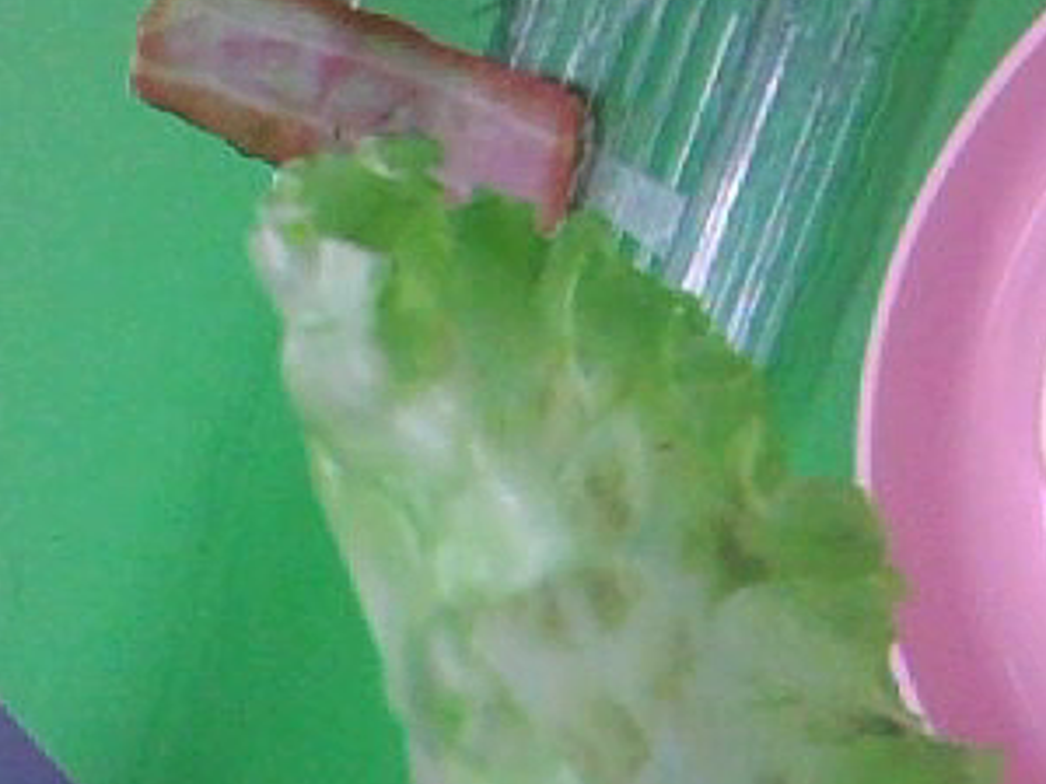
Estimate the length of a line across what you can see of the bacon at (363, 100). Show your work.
Real span ≈ 11.1 cm
Endpoints: (149, 13), (573, 187)
Span in the image = √((573 - 149)² + (187 - 13)²) = 458 px
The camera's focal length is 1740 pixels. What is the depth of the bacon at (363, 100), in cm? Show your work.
Depth = focal length · real span / span in the image = 1740 · 11.1 / 458 = 42.2 cm
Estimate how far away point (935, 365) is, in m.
0.339
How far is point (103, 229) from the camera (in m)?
0.595
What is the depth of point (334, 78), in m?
0.432
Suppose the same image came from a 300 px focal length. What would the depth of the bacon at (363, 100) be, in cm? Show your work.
Depth = focal length · real span / span in the image = 300 · 11.1 / 458 = 7.3 cm
